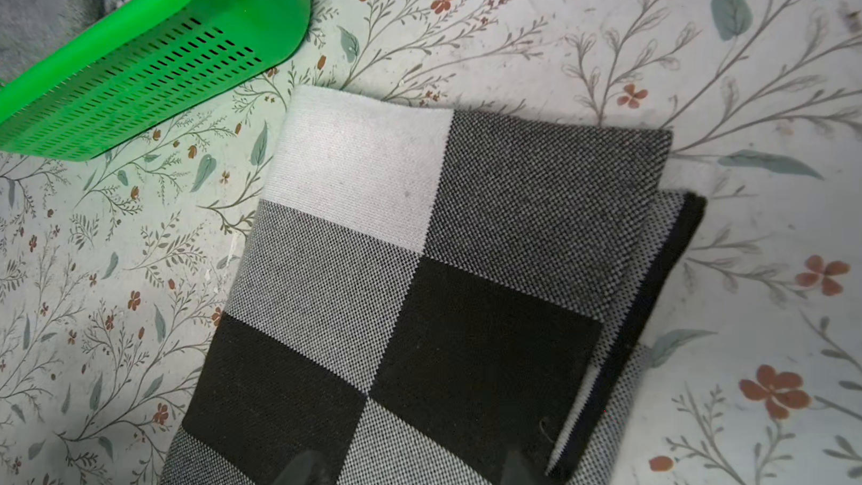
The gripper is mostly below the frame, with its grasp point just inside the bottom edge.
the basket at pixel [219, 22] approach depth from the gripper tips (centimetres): 19.9
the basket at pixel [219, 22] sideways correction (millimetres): left 125
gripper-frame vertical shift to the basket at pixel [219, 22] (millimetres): up 117
